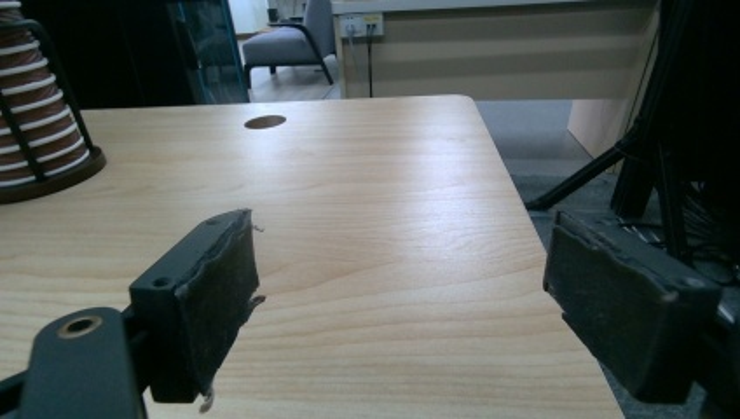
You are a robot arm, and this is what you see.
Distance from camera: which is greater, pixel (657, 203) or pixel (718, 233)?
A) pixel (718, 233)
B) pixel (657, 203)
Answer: B
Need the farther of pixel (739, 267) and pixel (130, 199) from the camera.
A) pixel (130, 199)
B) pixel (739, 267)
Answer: B
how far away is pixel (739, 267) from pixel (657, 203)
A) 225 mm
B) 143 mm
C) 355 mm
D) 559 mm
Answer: C
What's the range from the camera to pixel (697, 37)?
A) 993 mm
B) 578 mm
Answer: A
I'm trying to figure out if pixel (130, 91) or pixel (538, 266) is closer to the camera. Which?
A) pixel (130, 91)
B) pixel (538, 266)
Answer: B
